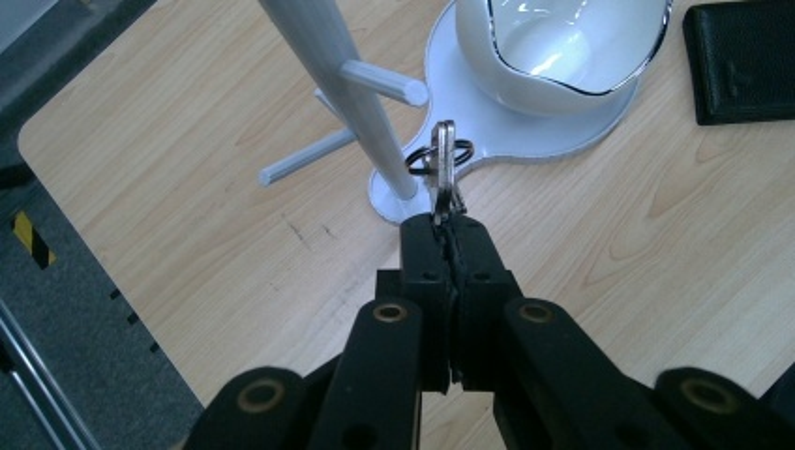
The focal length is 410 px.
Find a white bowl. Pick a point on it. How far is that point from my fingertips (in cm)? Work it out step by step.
Where the fingertips would meet: at (434, 248), depth ≈ 11.2 cm
White bowl: at (555, 51), depth ≈ 31.6 cm
Ahead = object depth − fingertip depth = 31.6 − 11.2 = 20.4 cm
Right of the fingertips ≈ 11.5 cm
Down from the fingertips ≈ -14.2 cm
Straight-line distance = √(ahead² + right² + down²) = √(20.4² + 11.5² + (-14.2)²) = 27.4 cm
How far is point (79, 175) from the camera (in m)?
0.370
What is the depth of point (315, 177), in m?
0.339
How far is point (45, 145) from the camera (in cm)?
38.1
